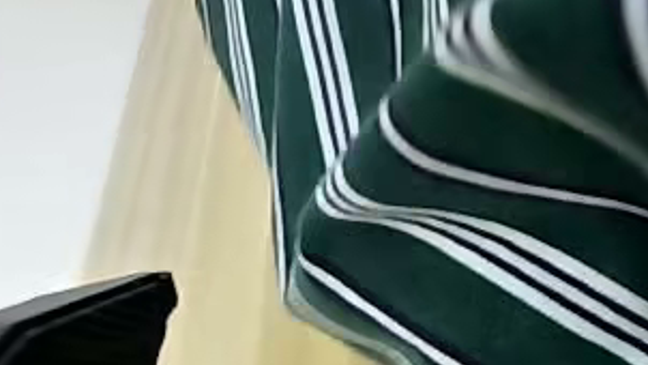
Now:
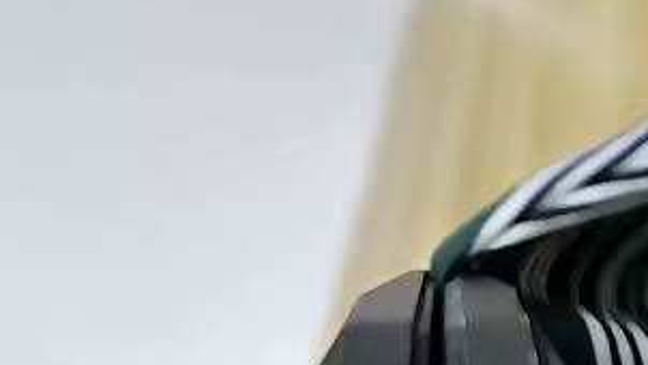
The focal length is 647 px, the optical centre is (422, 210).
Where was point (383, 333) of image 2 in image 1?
on the gripper
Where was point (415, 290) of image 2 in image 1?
on the gripper
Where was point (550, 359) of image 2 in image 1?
on the gripper
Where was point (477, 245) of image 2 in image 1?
moved
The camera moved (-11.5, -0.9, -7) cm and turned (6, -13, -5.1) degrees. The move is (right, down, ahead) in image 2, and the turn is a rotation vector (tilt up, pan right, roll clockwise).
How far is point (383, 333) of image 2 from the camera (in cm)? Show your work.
In image 1: it moves with the camera, so can't triangulate
Depth ~ 7.5 cm
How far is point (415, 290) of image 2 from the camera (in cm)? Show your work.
In image 1: it moves with the camera, so can't triangulate
Depth ~ 8.5 cm
